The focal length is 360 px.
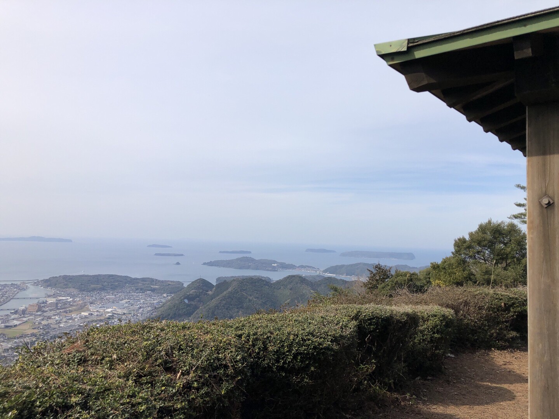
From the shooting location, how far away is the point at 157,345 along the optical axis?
2.78 metres

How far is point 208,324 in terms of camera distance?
381 centimetres

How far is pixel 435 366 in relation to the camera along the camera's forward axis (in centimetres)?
683

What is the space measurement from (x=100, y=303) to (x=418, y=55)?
45.5ft

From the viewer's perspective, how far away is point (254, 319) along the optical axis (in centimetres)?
430

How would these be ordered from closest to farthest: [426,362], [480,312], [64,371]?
[64,371], [426,362], [480,312]

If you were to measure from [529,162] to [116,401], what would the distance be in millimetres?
2931

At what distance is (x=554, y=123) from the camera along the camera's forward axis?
234cm

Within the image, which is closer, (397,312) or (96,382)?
(96,382)

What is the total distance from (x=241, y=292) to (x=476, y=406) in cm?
1693

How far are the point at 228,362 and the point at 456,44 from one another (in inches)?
110

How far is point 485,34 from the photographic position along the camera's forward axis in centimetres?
232

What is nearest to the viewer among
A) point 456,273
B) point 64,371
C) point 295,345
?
point 64,371

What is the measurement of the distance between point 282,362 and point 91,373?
174 centimetres

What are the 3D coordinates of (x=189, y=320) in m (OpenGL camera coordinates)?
(-1.02, -1.26, -4.09)

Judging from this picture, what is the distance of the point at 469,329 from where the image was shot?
8703mm

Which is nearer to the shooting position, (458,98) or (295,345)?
(458,98)

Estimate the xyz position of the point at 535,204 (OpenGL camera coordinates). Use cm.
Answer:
(167, 3, -235)

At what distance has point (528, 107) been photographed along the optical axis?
8.06 ft

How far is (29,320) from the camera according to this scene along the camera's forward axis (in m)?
7.23

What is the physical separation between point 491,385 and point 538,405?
531 cm

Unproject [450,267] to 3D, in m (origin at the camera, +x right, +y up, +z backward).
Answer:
(8.95, -3.04, -18.84)

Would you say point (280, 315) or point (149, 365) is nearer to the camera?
point (149, 365)
